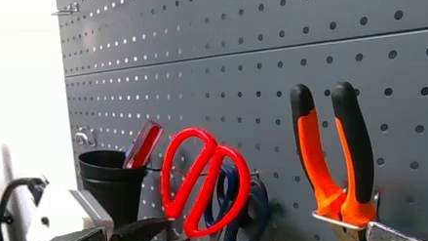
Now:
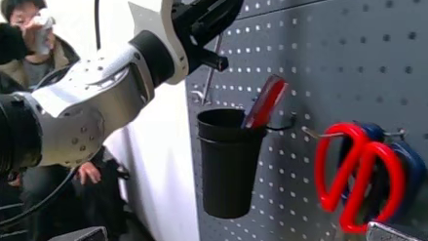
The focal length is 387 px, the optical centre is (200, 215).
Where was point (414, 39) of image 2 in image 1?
[260, 97]
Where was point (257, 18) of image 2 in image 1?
[136, 70]
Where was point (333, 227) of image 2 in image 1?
out of view
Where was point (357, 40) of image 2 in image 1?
[218, 95]
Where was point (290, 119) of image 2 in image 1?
hidden
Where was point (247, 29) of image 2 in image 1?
[126, 79]
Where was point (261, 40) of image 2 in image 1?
[140, 89]
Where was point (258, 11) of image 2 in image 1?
[137, 64]
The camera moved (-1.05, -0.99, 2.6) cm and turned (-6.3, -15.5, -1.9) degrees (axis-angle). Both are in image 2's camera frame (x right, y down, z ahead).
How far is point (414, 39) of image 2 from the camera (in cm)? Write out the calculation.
Same point in image 1: (260, 97)
Lens distortion: too large to triangulate
Depth by eye ≈ 27.9 cm
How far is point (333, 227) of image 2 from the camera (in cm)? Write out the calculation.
Same point in image 1: out of view, so can't triangulate
Depth by eye ≈ 41.0 cm
